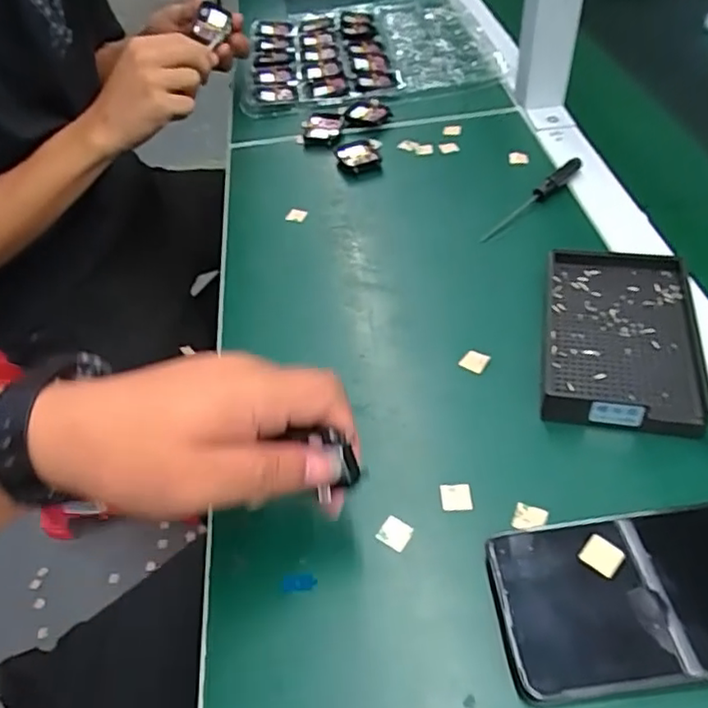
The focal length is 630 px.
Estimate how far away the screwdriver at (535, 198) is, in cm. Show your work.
Edge pixels: (480, 240), (581, 161)
Actual size across the line of sight ≈ 10.7 cm
Size in pixels = sqrt((581 - 480)^2 + (240 - 161)^2) = 128 px
Distance from the camera = focal length * actual size / size in pixels = 630 * 10.7 / 128 = 52.7 cm
